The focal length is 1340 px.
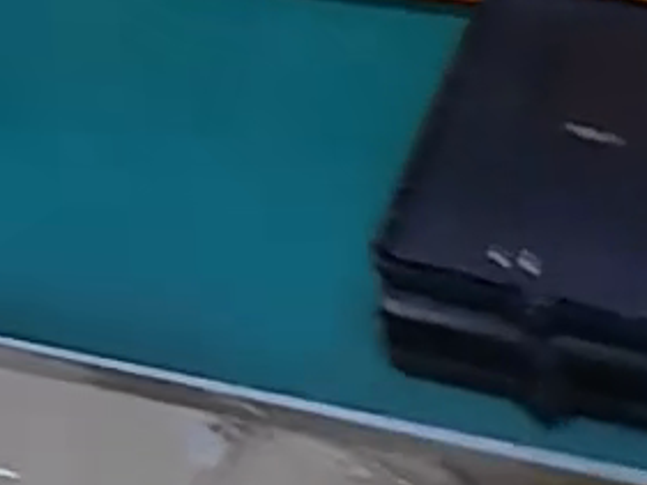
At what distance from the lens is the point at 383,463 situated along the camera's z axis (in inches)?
50.29

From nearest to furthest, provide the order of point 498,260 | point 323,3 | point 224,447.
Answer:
point 498,260 < point 323,3 < point 224,447

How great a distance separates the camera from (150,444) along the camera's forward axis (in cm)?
131.9

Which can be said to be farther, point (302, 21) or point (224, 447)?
point (224, 447)

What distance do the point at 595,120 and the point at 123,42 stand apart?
8.76 inches

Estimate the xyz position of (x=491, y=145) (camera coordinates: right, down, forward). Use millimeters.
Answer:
(61, -35, 482)

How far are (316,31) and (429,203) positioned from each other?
138 mm

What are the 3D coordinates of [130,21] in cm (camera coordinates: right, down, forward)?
(-8.7, -9.9, 59.8)

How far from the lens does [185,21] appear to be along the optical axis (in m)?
0.590

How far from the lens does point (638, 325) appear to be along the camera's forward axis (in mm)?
432

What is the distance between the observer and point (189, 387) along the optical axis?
468 mm

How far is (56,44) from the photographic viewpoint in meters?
0.603

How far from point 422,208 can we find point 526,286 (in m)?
0.048

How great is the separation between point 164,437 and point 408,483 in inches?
9.52

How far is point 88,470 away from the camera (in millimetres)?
1318

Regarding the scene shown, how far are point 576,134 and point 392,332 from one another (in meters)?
0.102

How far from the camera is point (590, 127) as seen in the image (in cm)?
48.7

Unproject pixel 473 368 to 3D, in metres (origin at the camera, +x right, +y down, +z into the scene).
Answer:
(0.050, 0.042, 0.448)

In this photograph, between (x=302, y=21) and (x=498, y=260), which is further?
(x=302, y=21)

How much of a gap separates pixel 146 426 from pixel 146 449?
0.073 ft

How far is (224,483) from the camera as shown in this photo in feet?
4.286

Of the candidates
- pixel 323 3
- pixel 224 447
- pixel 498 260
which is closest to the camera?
pixel 498 260
